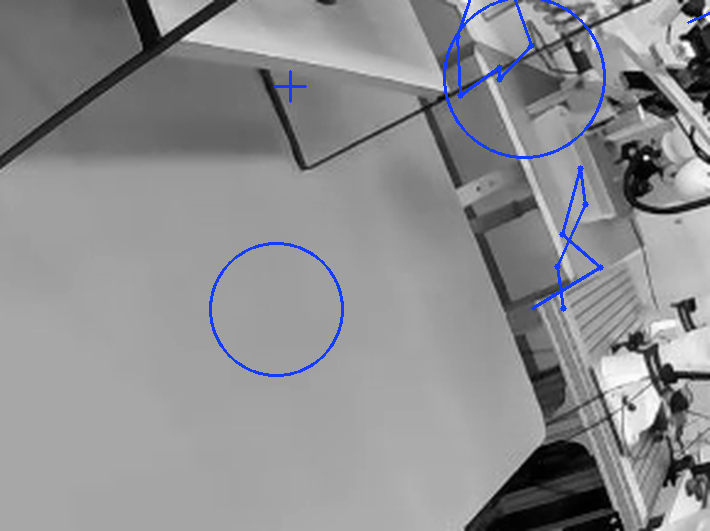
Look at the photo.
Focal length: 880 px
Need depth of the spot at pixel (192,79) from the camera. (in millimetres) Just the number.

769

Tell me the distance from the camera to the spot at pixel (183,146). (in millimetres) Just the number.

715

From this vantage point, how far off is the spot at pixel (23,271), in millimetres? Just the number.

511

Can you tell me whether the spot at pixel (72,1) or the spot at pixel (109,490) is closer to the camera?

spot at pixel (109,490)

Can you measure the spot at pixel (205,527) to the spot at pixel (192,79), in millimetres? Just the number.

401

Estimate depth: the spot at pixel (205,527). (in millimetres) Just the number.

558

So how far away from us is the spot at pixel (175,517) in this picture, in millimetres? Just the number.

538

